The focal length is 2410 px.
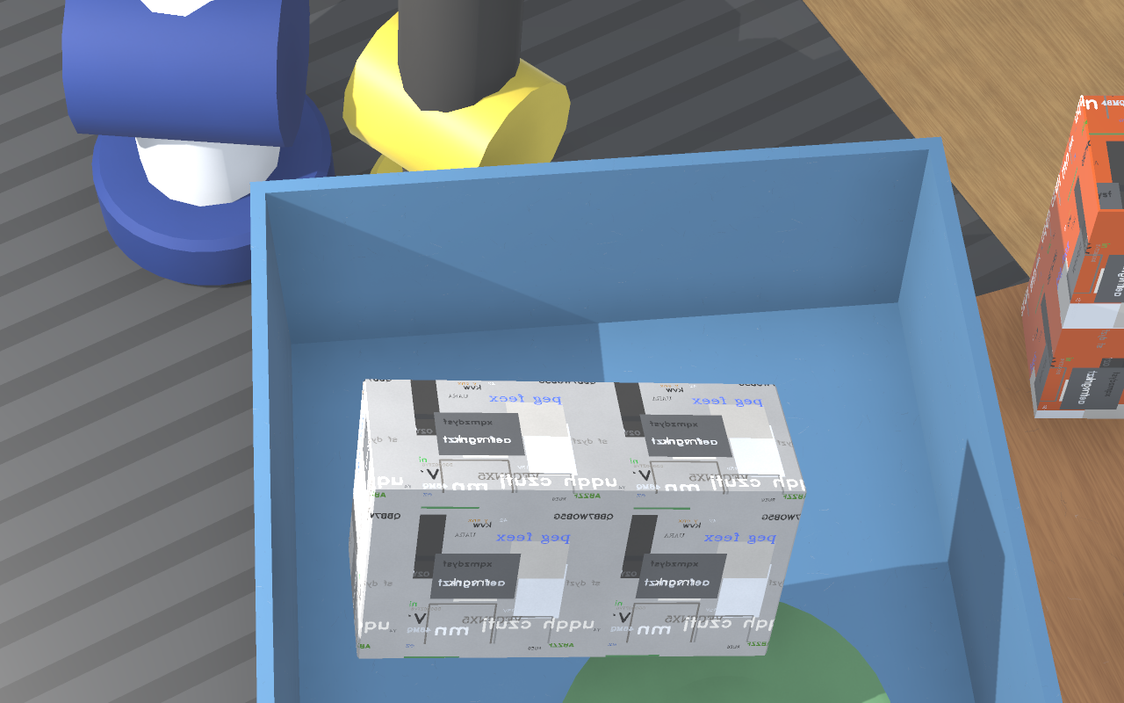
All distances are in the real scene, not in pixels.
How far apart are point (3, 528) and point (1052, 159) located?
1.414 m

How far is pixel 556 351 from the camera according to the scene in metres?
1.127

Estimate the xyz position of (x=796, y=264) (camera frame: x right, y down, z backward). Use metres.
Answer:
(0.108, -0.040, -1.109)

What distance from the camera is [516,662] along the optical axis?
1.039 meters

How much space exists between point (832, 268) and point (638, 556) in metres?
0.236

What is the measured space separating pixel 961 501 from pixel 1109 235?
12.9 cm

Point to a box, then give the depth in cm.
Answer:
[570, 518], 91.6 cm

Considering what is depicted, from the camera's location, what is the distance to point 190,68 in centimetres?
104.8

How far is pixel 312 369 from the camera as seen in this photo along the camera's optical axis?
3.681 feet

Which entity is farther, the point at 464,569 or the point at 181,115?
the point at 181,115

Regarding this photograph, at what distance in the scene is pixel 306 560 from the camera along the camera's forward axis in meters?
1.066

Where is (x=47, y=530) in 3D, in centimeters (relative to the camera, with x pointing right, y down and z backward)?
(-23.0, 8.0, -107.8)

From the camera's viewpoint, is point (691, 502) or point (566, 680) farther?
point (566, 680)

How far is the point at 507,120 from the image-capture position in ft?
3.439

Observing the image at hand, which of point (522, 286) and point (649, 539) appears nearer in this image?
point (649, 539)

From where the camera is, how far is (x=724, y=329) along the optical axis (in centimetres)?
113.4

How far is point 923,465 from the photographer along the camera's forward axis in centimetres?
109.3

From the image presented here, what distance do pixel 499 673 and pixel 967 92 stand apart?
4.600ft
